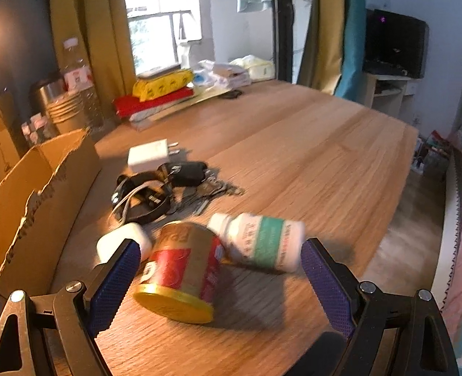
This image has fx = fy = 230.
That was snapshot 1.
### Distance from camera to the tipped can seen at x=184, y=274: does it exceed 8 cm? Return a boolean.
True

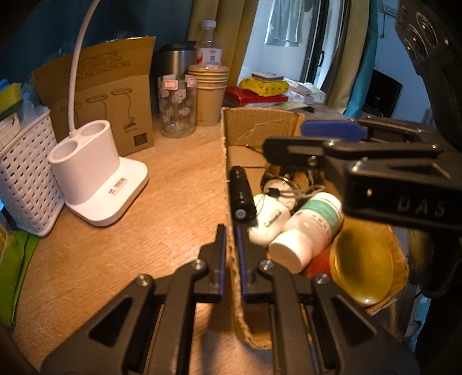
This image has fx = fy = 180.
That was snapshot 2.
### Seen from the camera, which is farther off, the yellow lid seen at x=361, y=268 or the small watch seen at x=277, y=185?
The small watch

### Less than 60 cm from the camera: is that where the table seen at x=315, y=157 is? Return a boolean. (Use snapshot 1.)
True

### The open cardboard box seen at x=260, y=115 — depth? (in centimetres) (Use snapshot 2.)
About 24.7 cm

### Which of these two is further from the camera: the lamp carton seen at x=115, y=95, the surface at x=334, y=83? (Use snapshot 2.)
The surface at x=334, y=83

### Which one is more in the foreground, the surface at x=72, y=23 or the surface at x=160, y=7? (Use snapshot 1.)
The surface at x=72, y=23

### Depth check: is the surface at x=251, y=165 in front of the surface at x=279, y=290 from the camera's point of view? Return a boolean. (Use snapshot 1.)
False

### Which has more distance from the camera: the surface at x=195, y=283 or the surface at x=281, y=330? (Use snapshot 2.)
The surface at x=195, y=283

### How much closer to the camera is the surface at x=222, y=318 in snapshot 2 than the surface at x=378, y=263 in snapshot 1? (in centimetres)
78.3 cm

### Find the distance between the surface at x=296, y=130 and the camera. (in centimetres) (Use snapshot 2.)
About 25.2 cm

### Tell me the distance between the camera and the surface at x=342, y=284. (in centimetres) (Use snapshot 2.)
About 6.9 cm

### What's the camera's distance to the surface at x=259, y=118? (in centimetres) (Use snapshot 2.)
About 24.9 cm

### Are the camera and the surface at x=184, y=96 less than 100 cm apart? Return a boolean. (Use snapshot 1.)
True

